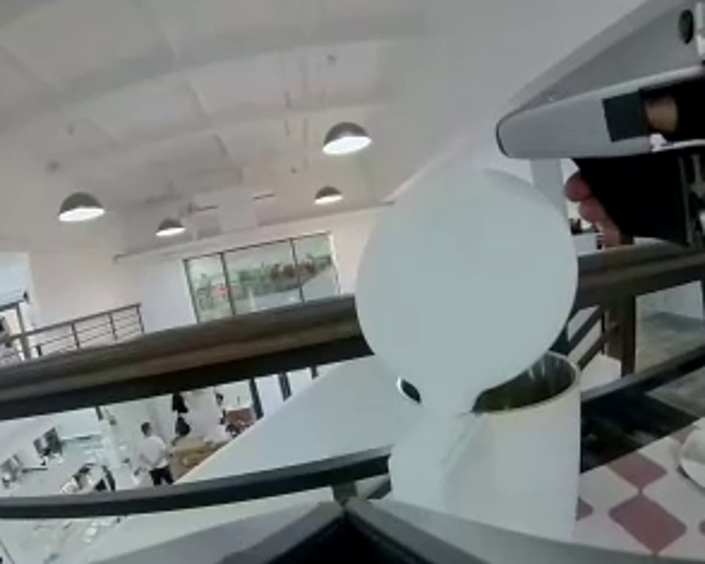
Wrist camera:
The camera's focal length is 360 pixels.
Which is closer to the camera if you compare the surface at 523,99 and the surface at 157,63?
surface at 523,99
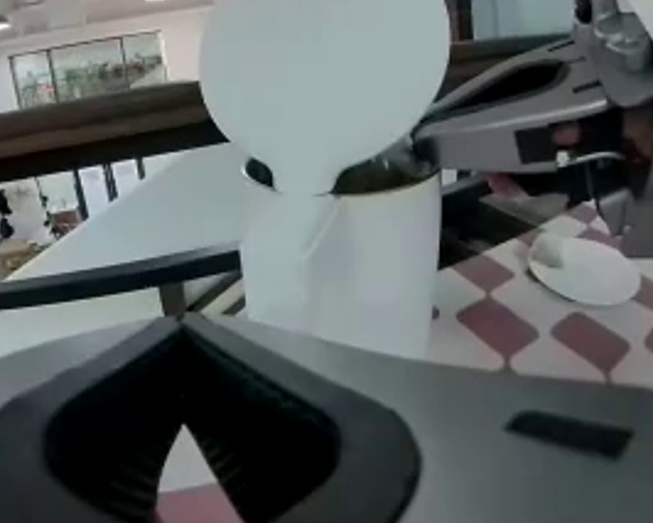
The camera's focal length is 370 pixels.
Which is closer to the camera if you compare the surface at 150,106 and the surface at 192,160?
surface at 150,106
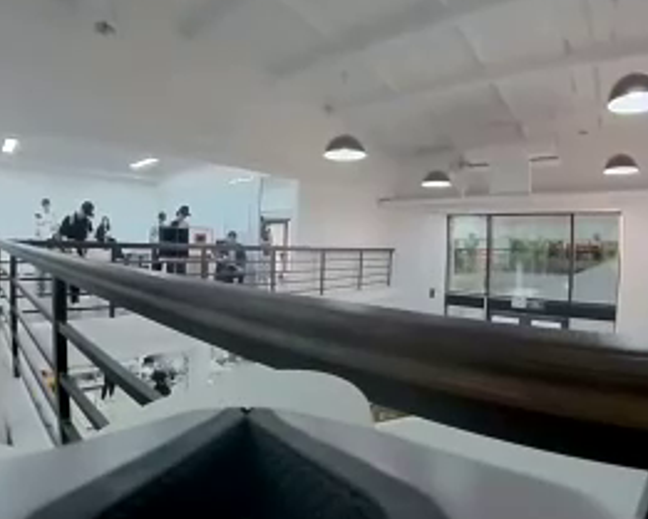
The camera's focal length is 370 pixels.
Which is closer to the camera if you compare the surface at 378,28 and the surface at 415,98?
surface at 378,28
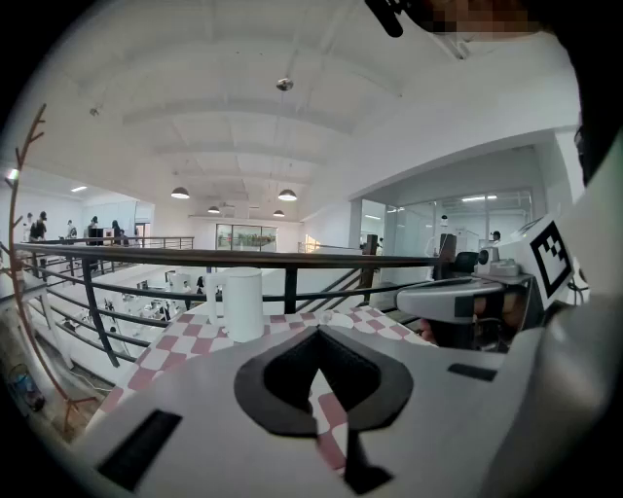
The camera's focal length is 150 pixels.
Which is closer to the camera if you compare the surface at 191,319 and the surface at 230,158?
surface at 191,319
